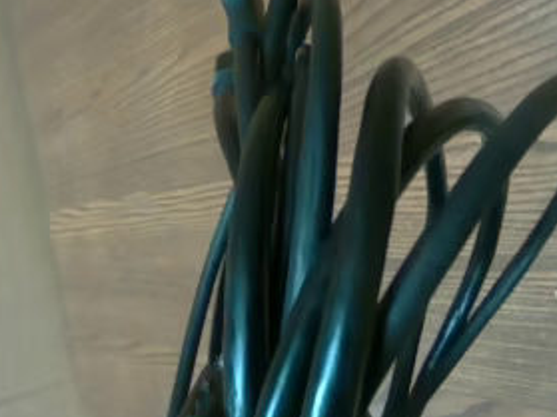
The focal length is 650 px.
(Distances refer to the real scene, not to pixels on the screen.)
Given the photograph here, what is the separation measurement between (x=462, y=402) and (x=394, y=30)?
241 mm

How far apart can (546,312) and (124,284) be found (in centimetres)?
50.0

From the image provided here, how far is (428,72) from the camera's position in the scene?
390 mm

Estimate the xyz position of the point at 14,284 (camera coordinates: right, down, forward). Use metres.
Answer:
(-0.344, 0.098, 0.867)

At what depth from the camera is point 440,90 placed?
38.7 cm

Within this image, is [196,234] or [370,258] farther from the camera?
[196,234]

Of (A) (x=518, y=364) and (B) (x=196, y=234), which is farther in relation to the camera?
(B) (x=196, y=234)

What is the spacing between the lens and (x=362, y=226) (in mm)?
78

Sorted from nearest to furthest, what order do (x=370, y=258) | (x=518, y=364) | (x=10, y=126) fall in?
(x=370, y=258) < (x=518, y=364) < (x=10, y=126)

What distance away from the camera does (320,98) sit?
9.5 cm

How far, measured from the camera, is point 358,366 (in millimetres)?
74

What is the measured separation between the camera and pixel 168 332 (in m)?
0.69

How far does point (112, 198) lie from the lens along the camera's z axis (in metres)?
0.73

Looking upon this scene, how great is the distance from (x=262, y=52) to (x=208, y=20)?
45.2cm

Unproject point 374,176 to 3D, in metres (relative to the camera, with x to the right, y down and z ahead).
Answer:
(0.012, -0.004, 0.081)

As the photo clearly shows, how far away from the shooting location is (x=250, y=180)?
93mm

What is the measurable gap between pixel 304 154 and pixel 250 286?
2.0 centimetres

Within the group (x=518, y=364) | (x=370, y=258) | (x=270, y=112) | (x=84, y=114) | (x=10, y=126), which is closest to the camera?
(x=370, y=258)

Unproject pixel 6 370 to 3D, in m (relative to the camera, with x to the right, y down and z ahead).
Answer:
(-0.347, 0.206, 0.855)

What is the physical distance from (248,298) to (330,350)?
0.02 m

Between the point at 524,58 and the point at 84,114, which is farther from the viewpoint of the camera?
the point at 84,114

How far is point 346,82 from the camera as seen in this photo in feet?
1.45

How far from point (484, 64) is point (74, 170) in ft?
1.86
